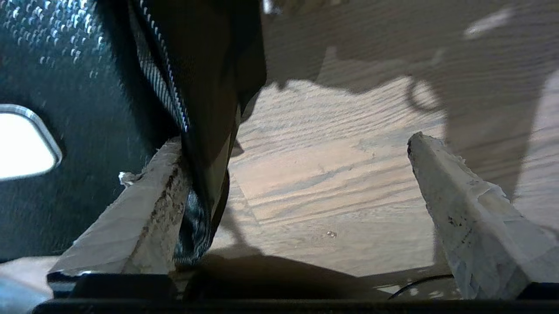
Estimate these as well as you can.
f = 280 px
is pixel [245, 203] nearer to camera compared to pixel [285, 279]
yes

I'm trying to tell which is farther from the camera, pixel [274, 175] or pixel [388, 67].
pixel [274, 175]

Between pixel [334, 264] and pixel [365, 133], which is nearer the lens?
pixel [365, 133]

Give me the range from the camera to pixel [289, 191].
339 mm

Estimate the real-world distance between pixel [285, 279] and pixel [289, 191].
225 mm

